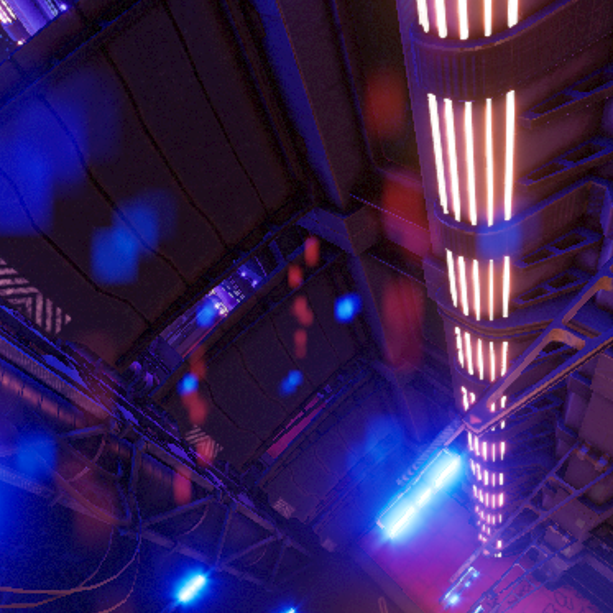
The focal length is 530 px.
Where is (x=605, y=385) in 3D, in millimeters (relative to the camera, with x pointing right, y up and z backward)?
(3445, -954, -6437)

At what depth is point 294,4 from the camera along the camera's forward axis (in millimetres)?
6062

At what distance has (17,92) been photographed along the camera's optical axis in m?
5.31

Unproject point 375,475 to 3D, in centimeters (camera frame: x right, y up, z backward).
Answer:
(219, -557, -1703)

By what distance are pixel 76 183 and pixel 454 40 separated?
4.38 meters

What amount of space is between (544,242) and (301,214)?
12.2ft

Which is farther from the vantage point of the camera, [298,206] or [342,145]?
[298,206]

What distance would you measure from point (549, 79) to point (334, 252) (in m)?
5.52

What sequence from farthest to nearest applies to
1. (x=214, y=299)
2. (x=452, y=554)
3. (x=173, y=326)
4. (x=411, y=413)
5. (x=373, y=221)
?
(x=173, y=326) → (x=214, y=299) → (x=452, y=554) → (x=411, y=413) → (x=373, y=221)

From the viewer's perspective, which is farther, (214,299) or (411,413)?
(214,299)

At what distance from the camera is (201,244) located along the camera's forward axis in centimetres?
791

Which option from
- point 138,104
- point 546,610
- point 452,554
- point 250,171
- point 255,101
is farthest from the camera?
point 452,554

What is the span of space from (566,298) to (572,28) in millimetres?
3303

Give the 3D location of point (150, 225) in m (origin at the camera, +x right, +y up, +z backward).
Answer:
(-2.16, 1.08, -7.15)

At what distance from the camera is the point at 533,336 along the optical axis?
6577mm

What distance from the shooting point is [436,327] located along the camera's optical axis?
11.0 meters

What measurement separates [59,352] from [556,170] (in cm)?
1001

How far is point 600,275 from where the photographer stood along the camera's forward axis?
168 inches

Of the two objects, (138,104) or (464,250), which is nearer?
(464,250)

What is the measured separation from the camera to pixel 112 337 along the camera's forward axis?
749cm

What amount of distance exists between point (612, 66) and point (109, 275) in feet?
19.0

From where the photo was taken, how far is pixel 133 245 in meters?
7.10

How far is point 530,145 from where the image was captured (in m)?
4.67
